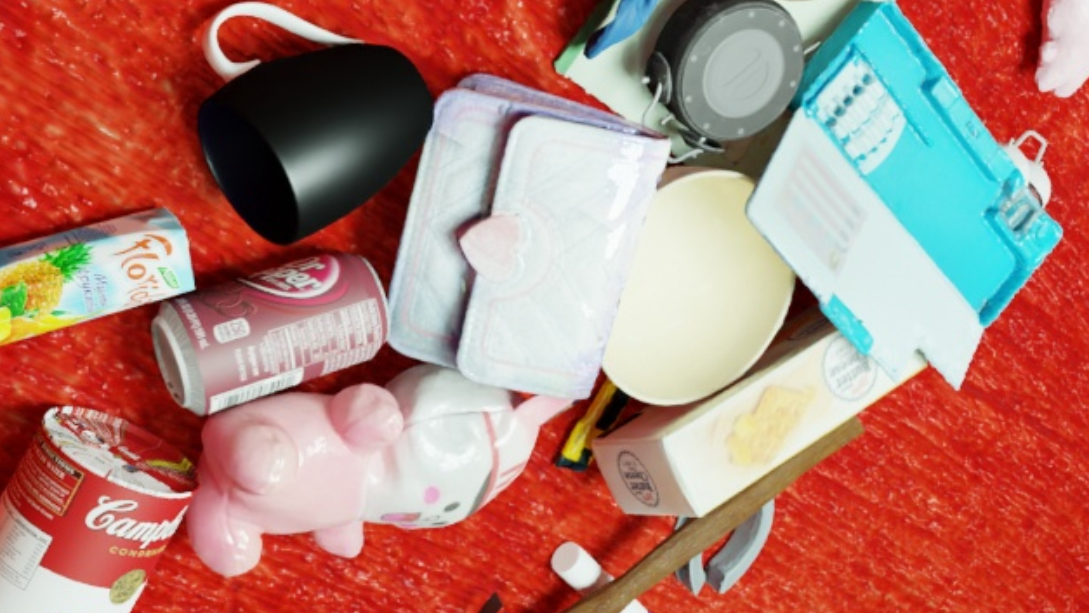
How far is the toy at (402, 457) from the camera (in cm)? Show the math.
Edge pixels: (198, 480), (572, 403)
Physical span ≈ 21.8 cm
Apparent span = √((572 - 198)² + (480 - 403)²) = 382 px
Focal length ≈ 1590 px
Depth = focal length · physical span / apparent span = 1590 · 21.8 / 382 = 90.7 cm
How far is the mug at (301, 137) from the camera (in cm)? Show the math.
Edge pixels: (278, 7), (278, 244)
Physical span ≈ 12.1 cm
Apparent span = 244 - 7 = 237 px
Depth = focal length · physical span / apparent span = 1590 · 12.1 / 237 = 81.2 cm
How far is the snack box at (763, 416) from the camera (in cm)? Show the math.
Edge pixels: (615, 500), (855, 348)
Physical span ≈ 18.7 cm
Apparent span = √((855 - 615)² + (500 - 348)²) = 284 px
Depth = focal length · physical span / apparent span = 1590 · 18.7 / 284 = 104.7 cm
